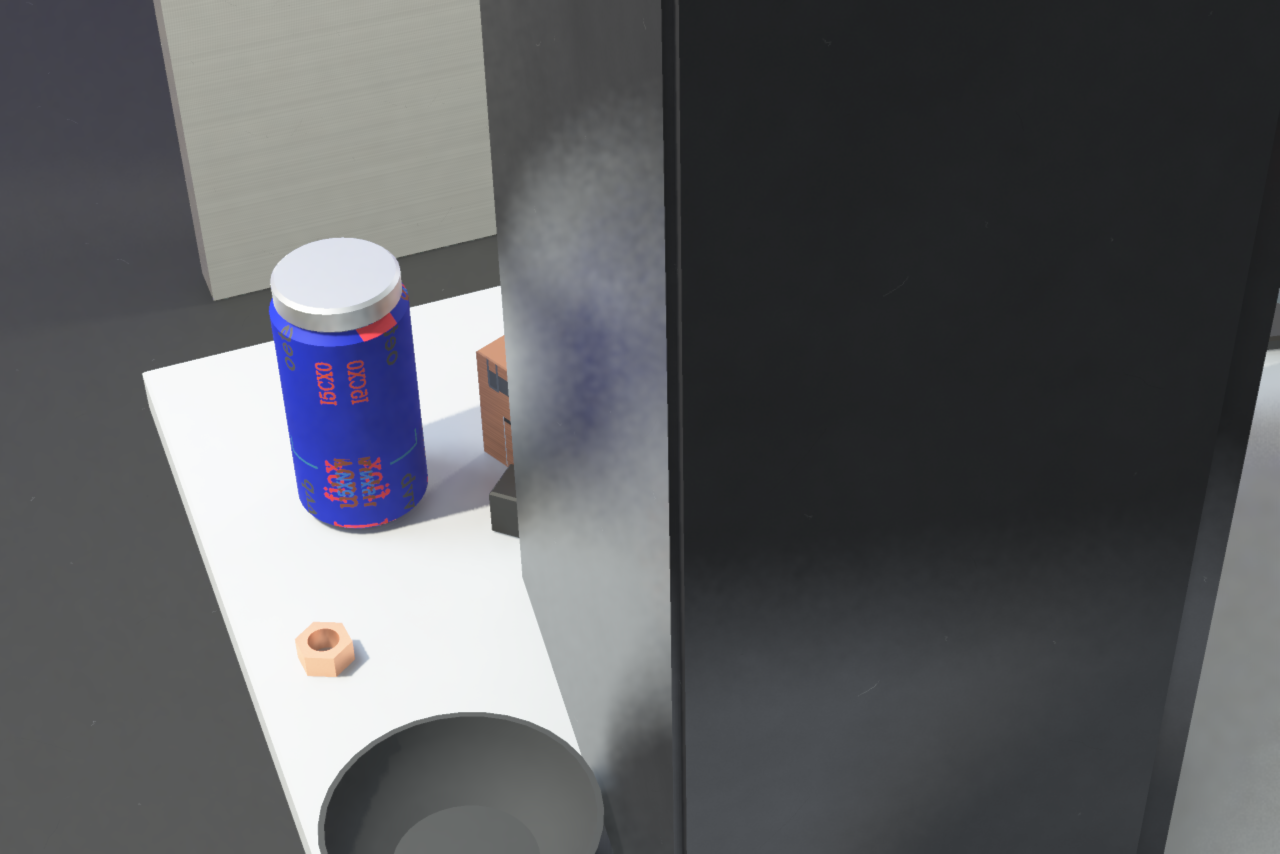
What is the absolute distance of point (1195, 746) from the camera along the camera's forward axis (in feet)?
3.493

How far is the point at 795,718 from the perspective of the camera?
0.821m

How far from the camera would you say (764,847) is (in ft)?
2.835

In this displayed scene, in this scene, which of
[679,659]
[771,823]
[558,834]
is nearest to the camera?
[679,659]

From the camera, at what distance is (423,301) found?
270.6cm

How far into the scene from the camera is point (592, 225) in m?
0.787

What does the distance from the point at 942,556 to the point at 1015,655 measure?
69mm

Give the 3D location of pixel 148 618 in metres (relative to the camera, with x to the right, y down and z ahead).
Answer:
(-0.511, 0.199, 2.288)

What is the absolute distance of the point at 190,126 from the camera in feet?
8.375

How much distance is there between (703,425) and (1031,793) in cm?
26.4

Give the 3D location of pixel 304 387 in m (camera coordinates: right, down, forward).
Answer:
(-0.173, -0.020, 1.133)

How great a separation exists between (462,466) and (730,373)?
54.5 centimetres

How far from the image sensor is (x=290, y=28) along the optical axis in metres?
2.525

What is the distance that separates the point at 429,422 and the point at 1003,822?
48.6 cm

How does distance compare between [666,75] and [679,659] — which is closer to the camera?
[666,75]

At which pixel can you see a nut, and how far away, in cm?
[324,639], 112.4 cm

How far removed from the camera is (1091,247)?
2.345ft

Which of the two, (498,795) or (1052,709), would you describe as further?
(498,795)
